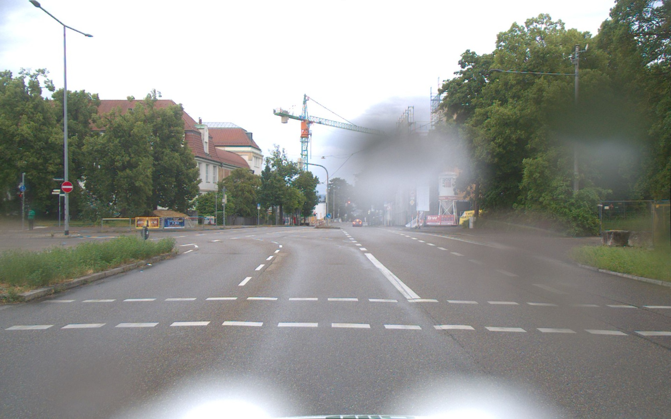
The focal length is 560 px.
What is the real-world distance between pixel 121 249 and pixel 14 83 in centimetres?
5119

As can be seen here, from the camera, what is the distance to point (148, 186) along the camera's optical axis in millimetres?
52339

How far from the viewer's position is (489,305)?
943 cm

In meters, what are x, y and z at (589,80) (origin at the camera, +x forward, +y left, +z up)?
(37.66, -16.56, 8.03)

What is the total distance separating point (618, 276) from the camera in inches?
573

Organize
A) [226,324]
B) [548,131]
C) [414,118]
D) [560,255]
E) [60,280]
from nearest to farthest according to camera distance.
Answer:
[226,324], [60,280], [560,255], [548,131], [414,118]

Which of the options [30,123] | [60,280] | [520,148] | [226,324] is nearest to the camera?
[226,324]

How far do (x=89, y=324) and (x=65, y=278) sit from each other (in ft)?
14.5

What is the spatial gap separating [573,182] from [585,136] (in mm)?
3720

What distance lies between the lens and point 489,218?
46.6 m

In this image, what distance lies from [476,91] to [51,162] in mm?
37181

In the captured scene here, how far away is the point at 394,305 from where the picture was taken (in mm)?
9231

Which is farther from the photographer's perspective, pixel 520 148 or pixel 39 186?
pixel 39 186

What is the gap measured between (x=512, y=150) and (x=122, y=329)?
35.8m

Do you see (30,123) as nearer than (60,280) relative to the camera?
No

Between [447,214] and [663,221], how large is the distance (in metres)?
46.3

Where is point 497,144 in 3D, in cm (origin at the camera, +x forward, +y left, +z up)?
(3792, -1053, 393)

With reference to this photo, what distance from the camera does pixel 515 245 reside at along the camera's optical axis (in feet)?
86.6

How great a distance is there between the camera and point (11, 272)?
34.0ft

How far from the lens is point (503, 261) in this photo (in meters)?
18.0

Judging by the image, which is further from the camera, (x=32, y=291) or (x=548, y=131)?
(x=548, y=131)

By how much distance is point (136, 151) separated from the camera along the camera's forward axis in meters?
50.4

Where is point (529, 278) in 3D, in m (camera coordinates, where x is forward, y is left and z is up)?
(13.68, -4.57, -1.67)
